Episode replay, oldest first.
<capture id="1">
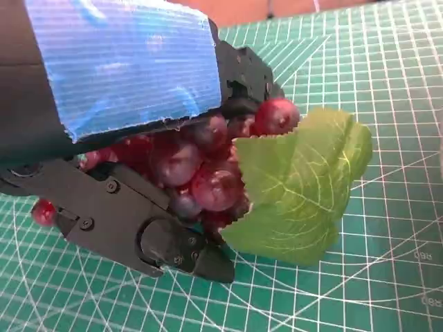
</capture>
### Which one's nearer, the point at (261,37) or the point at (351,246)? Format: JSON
{"estimate": "point at (351,246)"}

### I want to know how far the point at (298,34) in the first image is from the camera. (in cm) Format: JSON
{"estimate_cm": 25}

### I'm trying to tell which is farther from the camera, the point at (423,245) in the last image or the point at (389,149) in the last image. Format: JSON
{"estimate": "point at (389,149) in the last image"}

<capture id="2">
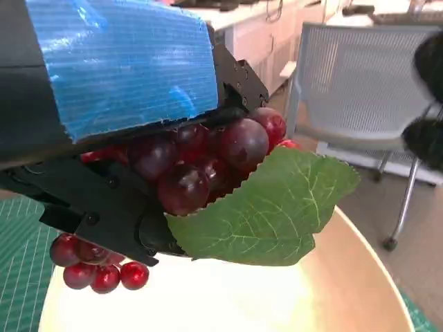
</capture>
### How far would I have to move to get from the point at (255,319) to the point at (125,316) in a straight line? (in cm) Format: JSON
{"estimate_cm": 11}

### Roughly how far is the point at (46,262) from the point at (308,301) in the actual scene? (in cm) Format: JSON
{"estimate_cm": 26}

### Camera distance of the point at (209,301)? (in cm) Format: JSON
{"estimate_cm": 24}

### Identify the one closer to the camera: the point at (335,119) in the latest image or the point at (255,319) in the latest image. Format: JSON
{"estimate": "point at (255,319) in the latest image"}

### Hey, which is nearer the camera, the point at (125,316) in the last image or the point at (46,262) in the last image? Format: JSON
{"estimate": "point at (125,316) in the last image"}

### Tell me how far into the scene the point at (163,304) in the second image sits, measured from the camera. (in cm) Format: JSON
{"estimate_cm": 23}

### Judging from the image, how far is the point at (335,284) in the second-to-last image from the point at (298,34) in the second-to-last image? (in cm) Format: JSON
{"estimate_cm": 22}

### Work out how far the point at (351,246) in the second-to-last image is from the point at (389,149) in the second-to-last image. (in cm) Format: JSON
{"estimate_cm": 6}

